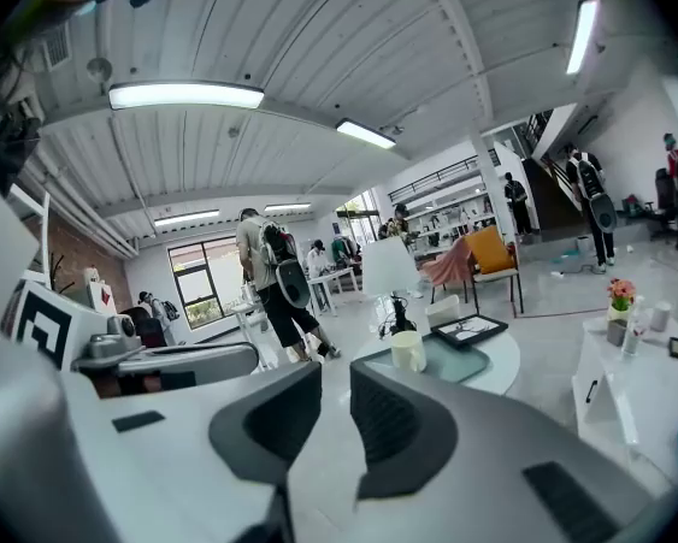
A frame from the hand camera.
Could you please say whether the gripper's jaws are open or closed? The gripper's jaws are slightly open.
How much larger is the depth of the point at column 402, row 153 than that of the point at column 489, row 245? 1.7 m.
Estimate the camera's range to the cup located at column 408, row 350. 0.4 m.
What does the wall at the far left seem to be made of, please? Brick
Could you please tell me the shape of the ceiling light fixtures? Long and rectangular
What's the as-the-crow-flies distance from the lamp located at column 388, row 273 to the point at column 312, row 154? 3.0 m.
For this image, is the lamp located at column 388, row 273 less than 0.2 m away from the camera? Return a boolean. False
